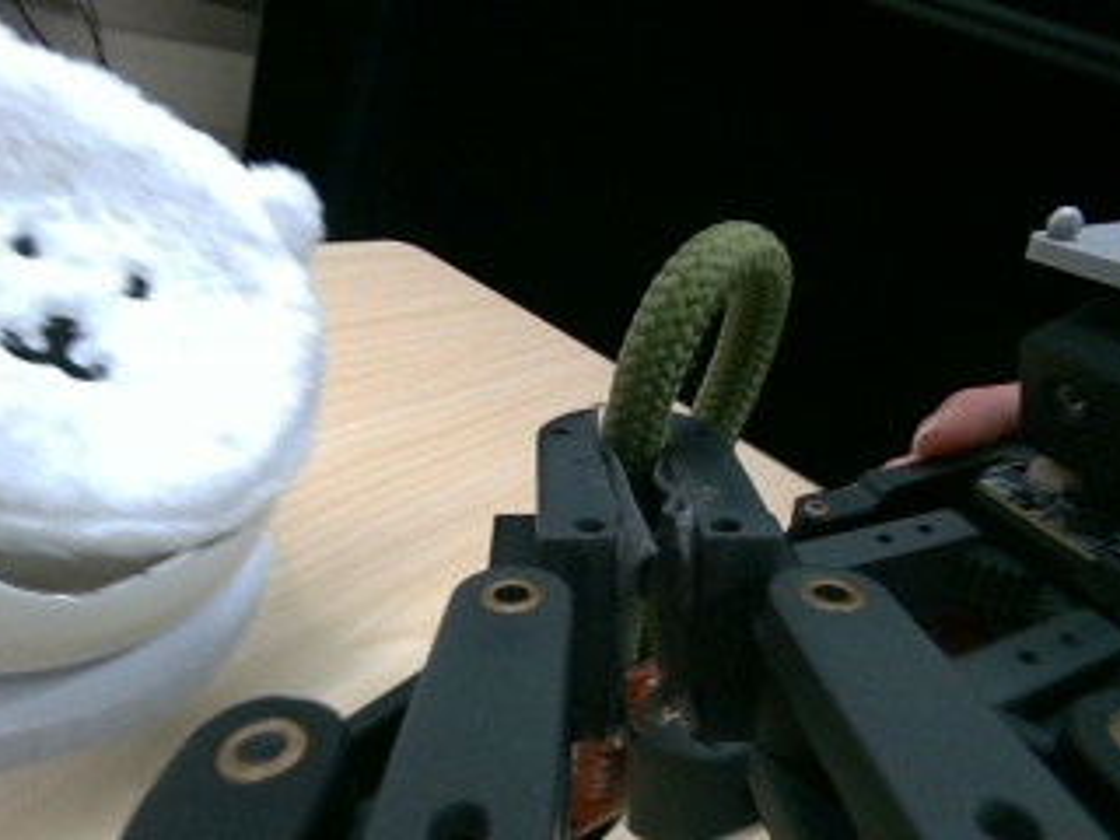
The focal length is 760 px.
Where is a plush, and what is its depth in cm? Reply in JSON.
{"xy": [71, 309], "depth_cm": 19.3}
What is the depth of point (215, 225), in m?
0.22
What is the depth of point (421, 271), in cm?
63.8
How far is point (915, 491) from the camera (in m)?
0.17
